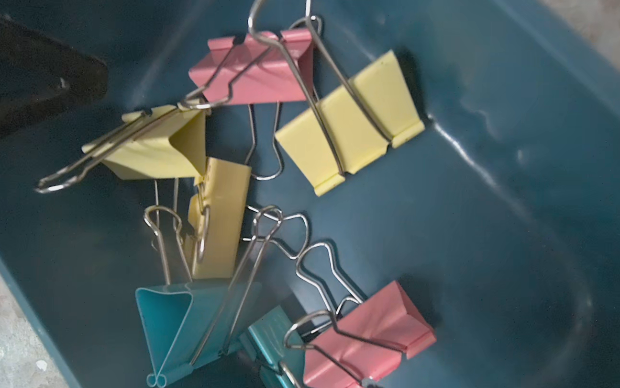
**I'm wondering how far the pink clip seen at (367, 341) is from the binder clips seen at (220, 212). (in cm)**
8.1

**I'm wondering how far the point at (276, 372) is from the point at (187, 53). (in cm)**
14.7

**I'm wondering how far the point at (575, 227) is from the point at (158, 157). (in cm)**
16.5

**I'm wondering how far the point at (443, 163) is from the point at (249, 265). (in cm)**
9.9

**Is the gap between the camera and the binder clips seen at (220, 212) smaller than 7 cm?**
nope

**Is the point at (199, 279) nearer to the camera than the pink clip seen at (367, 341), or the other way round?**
pink clip seen at (367, 341)

